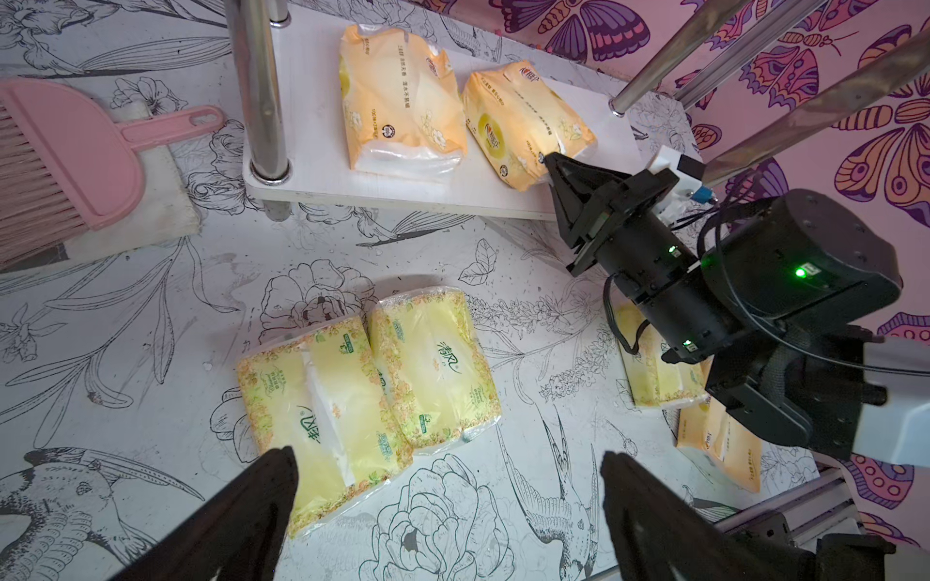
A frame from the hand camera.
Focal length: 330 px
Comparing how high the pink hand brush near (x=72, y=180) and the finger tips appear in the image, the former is higher.
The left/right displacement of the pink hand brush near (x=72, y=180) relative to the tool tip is 29.3 centimetres to the left.
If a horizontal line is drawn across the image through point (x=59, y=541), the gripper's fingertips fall above it.
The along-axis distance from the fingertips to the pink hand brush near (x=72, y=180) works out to 19.7 centimetres.
